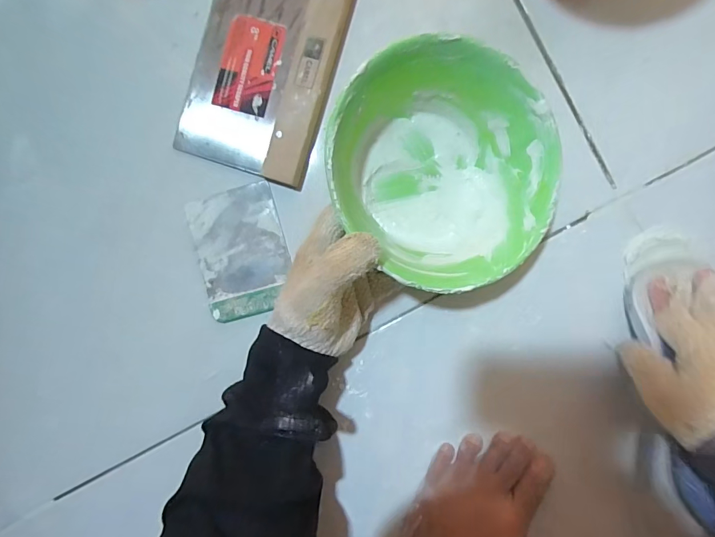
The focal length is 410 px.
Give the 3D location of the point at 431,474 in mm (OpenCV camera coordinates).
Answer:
(64, 177, 356)

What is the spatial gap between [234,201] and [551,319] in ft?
0.97

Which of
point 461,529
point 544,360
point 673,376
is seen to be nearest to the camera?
point 673,376

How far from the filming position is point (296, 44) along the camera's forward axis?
1.126 feet

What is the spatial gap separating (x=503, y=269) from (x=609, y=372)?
0.526 feet

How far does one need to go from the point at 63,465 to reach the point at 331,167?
1.444 ft

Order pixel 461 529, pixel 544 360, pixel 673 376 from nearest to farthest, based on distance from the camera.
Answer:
pixel 673 376 < pixel 461 529 < pixel 544 360

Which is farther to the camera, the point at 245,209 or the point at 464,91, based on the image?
the point at 245,209

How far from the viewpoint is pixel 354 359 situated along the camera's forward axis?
365 millimetres

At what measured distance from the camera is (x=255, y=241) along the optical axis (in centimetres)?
36.2

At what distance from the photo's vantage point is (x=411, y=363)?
361 mm

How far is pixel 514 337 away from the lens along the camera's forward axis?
365mm

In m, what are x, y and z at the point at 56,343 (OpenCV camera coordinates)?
(-0.266, 0.066, 0.366)

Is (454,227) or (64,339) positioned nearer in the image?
(454,227)

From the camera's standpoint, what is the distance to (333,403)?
0.37 meters

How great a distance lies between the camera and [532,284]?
0.36m

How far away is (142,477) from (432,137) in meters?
0.49

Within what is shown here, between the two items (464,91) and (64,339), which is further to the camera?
(64,339)

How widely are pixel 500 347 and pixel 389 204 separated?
161mm

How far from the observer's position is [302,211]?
0.36 metres

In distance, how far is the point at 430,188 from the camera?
1.114ft

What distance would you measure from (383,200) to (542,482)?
0.882ft

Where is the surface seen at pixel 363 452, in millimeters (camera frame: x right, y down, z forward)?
(5, 162, 366)
